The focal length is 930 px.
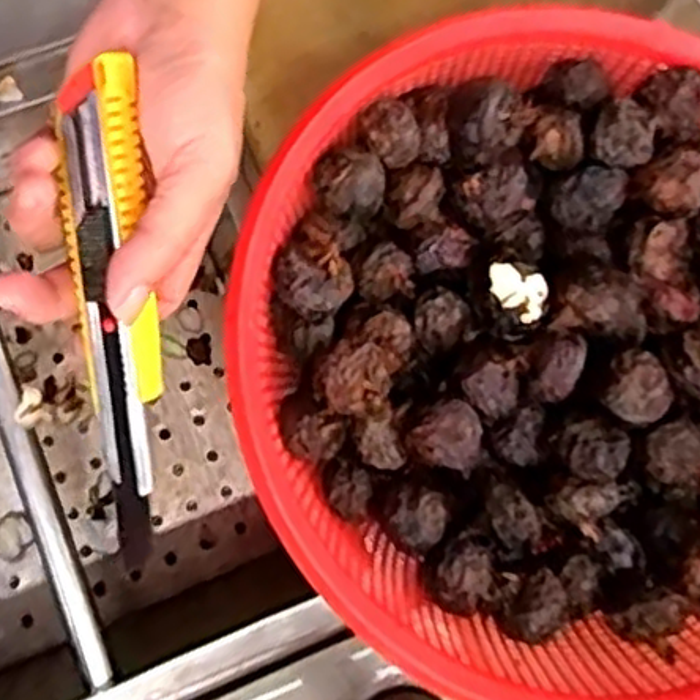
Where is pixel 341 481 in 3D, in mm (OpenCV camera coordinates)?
(-6, 55, 431)

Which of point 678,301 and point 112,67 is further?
point 678,301

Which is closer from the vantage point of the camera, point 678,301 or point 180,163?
point 180,163

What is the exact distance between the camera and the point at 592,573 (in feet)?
1.48

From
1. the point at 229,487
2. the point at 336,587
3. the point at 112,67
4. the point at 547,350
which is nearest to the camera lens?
the point at 112,67

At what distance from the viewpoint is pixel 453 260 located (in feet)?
1.45

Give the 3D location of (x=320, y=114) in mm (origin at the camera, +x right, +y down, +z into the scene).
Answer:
(-13, -105, 406)

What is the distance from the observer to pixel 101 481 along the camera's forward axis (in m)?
0.63

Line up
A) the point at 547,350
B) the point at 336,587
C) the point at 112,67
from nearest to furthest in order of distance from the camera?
the point at 112,67
the point at 336,587
the point at 547,350

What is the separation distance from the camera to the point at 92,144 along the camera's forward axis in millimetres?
312

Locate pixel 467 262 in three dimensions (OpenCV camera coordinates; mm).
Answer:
(53, -42, 445)

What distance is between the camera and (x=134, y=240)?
0.30m

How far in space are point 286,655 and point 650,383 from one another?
0.738 feet

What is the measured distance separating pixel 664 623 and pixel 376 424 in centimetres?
13.7

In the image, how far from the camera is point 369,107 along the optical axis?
1.358 feet

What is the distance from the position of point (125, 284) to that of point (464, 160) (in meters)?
0.19

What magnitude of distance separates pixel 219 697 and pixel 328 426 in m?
0.17

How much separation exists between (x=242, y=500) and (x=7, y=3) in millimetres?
443

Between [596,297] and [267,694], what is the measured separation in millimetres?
257

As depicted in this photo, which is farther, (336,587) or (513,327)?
(513,327)

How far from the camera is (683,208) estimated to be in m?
0.43

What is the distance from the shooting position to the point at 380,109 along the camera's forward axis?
0.41 m

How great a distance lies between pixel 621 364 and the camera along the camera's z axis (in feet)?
1.45
